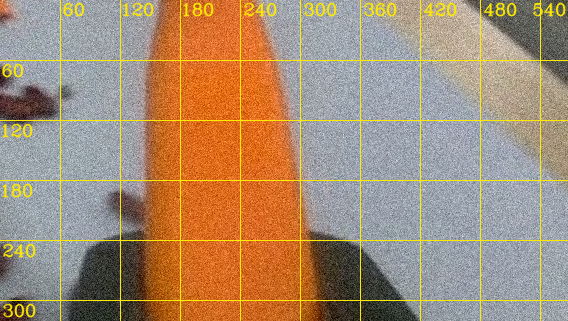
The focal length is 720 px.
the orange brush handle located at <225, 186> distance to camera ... 89 millimeters
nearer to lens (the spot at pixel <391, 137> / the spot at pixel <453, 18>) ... the spot at pixel <391, 137>
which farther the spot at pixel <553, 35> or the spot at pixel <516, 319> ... the spot at pixel <553, 35>
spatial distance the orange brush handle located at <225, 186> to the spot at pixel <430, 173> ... 207 millimeters
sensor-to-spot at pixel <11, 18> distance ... 273 millimeters
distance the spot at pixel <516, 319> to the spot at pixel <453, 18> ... 217 millimeters
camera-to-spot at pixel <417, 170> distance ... 285 millimeters
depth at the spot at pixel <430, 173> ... 286 millimeters
